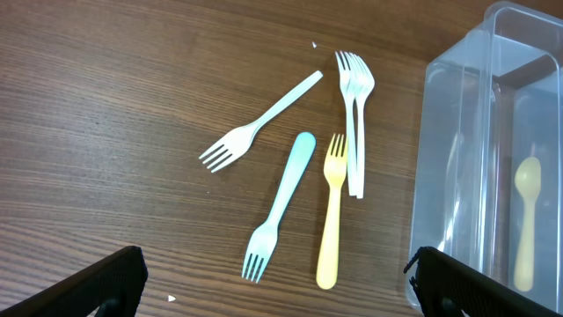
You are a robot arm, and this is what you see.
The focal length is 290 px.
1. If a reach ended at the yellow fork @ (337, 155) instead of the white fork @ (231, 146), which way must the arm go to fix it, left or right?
left
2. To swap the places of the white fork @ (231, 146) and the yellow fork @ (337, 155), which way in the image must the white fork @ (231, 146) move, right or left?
right
